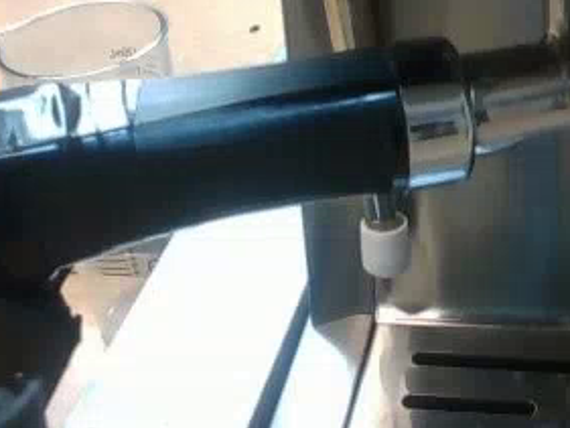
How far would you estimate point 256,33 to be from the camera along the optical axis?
0.630 m

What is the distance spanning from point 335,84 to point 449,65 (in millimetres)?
21

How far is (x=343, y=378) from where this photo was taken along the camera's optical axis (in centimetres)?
33.3

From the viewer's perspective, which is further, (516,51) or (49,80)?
(49,80)

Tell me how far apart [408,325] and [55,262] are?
0.153 m

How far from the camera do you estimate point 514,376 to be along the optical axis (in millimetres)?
320

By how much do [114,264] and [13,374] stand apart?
214 millimetres

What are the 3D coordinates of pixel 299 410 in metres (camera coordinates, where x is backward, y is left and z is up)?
(-0.329, -0.004, -0.052)

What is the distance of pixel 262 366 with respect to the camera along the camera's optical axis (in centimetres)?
34.8

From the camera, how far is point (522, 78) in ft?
0.713

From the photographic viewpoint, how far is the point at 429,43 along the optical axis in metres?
0.221

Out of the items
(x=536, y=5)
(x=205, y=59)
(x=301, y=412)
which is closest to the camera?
(x=536, y=5)

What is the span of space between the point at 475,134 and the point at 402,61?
0.72 inches

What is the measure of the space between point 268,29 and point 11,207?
441 mm

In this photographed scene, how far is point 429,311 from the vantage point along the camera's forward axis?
0.343 m

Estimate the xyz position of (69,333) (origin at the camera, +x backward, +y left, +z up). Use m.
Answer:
(-0.212, 0.035, -0.020)

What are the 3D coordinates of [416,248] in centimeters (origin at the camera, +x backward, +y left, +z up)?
(-33.4, -3.5, -0.9)

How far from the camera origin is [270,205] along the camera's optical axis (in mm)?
215

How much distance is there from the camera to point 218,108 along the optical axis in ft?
0.678

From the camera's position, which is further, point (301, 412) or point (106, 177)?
point (301, 412)

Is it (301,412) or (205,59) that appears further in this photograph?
(205,59)

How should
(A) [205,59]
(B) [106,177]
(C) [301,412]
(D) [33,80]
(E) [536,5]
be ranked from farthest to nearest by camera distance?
(A) [205,59] > (D) [33,80] > (C) [301,412] > (E) [536,5] > (B) [106,177]

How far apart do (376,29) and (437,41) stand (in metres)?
0.076
